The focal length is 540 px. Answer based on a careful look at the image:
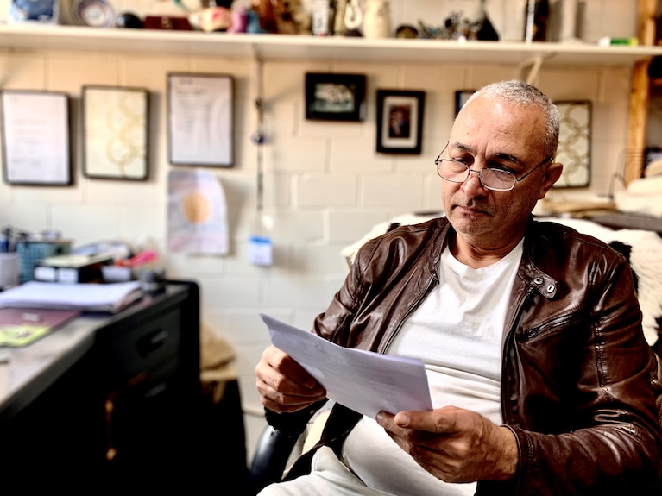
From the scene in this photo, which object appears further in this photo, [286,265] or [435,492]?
[286,265]

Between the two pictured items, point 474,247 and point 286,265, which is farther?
point 286,265

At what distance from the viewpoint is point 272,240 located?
83.9 inches

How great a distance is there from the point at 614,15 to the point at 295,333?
6.67 ft

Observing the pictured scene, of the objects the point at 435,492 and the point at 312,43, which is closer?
the point at 435,492

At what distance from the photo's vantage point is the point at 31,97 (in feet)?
6.60

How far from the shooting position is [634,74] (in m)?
2.09

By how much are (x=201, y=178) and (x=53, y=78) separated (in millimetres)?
667

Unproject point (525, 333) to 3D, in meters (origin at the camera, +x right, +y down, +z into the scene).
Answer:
(0.33, 0.14, 0.91)

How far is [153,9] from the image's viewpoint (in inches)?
79.6

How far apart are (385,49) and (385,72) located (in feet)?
0.73

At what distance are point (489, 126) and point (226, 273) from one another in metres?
1.45

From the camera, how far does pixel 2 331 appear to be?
1.27 metres

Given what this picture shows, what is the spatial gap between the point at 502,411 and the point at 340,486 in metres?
0.33

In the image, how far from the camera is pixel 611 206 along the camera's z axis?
1.83m

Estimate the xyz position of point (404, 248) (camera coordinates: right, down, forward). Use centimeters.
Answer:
(15, 0, 107)

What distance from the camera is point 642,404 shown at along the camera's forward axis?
83cm

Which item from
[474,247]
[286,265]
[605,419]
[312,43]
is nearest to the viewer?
[605,419]

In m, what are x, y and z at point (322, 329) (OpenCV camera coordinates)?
(-0.02, 0.16, 1.09)

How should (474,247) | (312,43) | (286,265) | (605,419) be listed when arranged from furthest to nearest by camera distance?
(286,265)
(312,43)
(474,247)
(605,419)

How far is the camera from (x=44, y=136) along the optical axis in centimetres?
204

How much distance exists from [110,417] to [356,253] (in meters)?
0.86

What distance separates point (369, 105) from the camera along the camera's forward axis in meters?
2.09
